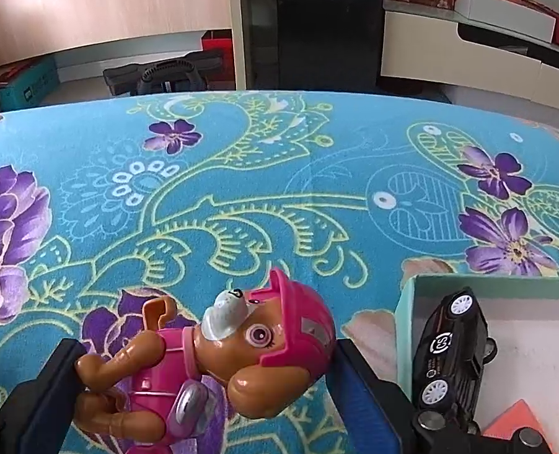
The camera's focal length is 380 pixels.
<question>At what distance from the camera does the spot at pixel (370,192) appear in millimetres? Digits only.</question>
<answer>233</answer>
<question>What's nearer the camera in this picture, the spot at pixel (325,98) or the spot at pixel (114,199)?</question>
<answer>spot at pixel (114,199)</answer>
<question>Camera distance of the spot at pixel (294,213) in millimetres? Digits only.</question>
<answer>218</answer>
